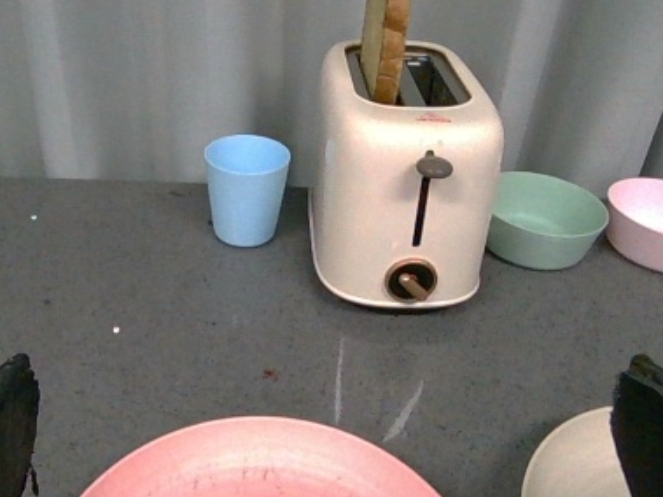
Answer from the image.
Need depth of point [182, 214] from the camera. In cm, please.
Roughly 68.3 centimetres.
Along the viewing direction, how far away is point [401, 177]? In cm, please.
Roughly 50.2 centimetres.
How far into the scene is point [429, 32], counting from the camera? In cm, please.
Roughly 69.7 centimetres.
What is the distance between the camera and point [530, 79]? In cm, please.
Roughly 71.5 centimetres.
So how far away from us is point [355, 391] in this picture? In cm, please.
Roughly 50.1 centimetres.
